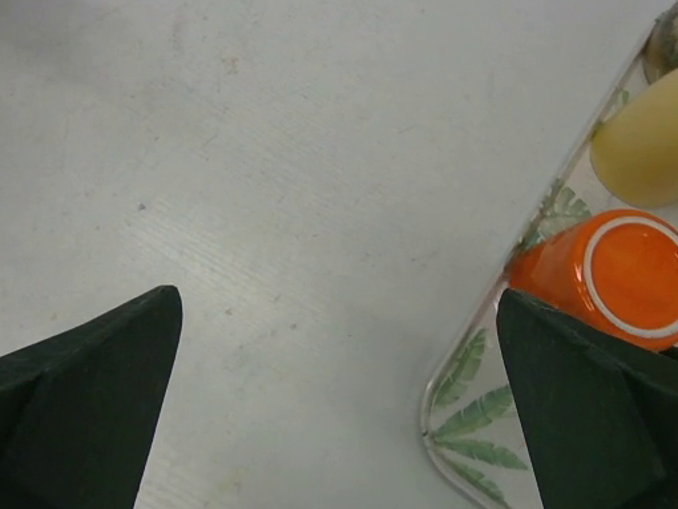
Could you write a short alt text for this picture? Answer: A gripper's dark fingers hover over a pale surface beside a leaf-patterned tray holding colourful objects.
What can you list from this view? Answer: Two dark gripper fingers, a pale scuffed surface, a leaf-patterned tray, an orange rounded object, a pale yellow object and part of a greyish item.
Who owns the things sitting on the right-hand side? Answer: The photo can't tell me who owns them.
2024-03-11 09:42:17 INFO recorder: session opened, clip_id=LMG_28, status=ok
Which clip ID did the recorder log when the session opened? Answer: The recorder logged the clip ID LMG_28.
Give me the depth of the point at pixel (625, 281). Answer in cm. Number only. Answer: 28.8
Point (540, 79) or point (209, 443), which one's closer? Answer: point (209, 443)
